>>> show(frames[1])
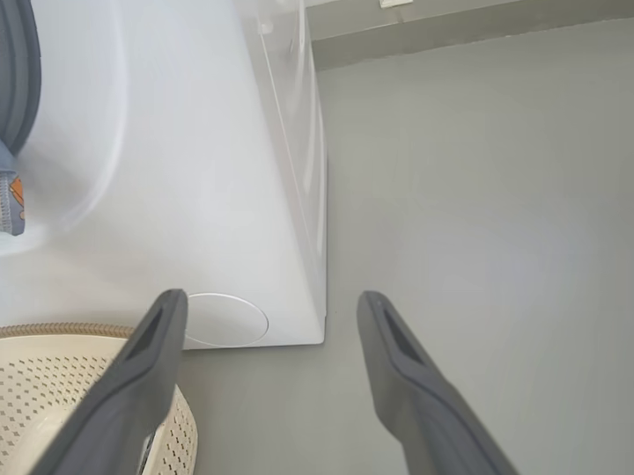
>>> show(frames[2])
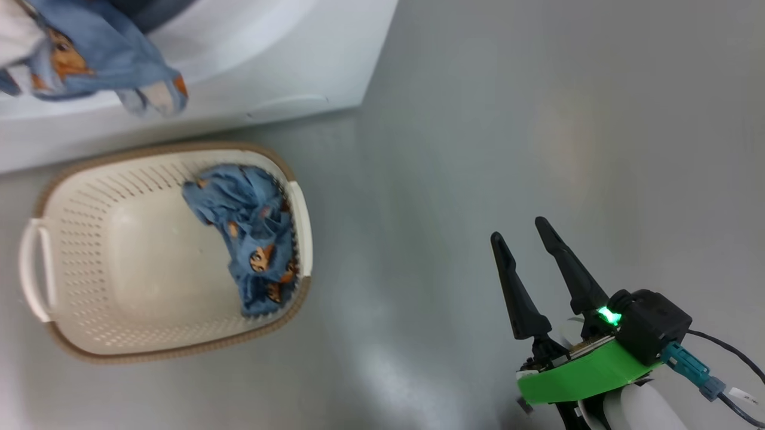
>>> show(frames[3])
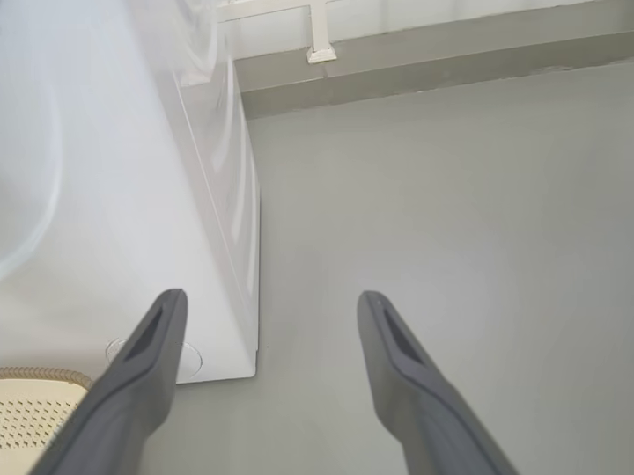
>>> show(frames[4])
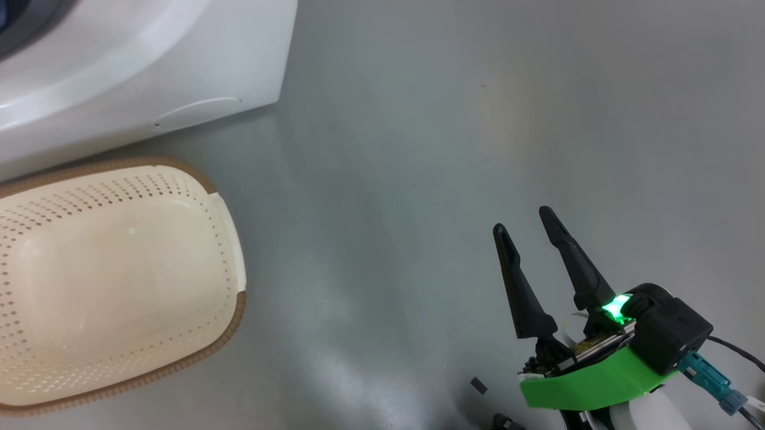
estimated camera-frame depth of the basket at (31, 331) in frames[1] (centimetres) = 42.2
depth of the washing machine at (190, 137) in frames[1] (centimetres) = 30.5
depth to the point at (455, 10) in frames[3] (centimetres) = 121.1
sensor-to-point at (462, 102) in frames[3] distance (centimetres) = 103.7
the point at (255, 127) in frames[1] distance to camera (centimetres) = 30.1
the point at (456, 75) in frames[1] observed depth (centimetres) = 92.9
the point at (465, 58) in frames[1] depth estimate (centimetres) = 97.7
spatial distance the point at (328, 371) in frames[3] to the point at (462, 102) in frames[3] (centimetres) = 75.3
